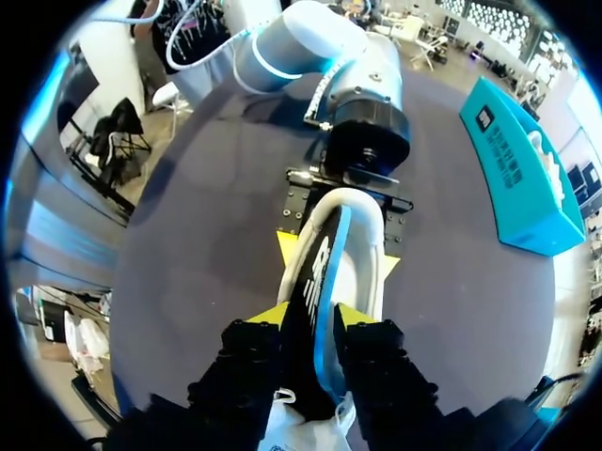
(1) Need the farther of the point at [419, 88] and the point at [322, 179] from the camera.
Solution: That's the point at [419, 88].
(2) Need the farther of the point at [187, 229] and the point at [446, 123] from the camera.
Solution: That's the point at [446, 123].
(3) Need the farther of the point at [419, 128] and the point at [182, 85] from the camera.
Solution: That's the point at [182, 85].
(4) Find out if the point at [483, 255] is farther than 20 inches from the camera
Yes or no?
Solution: no
